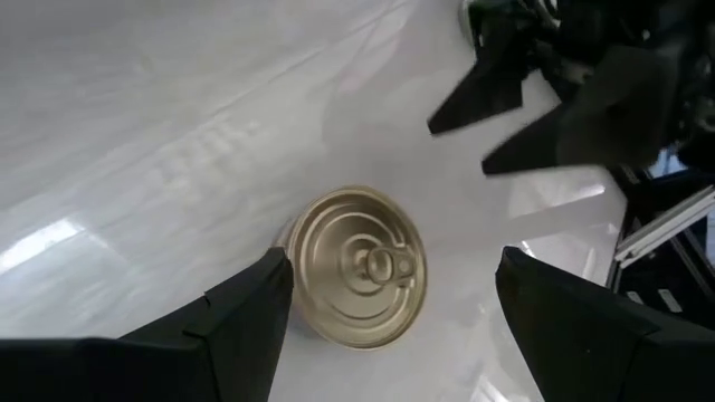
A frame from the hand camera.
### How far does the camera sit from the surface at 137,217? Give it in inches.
Approximately 7.0 in.

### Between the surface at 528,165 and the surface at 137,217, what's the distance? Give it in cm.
Approximately 19.4 cm.

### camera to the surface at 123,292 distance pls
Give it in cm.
Approximately 16.7 cm.

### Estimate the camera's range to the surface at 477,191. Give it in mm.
Approximately 327 mm.

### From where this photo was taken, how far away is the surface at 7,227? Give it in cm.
Approximately 15.1 cm.

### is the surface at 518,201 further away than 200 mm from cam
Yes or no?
Yes.

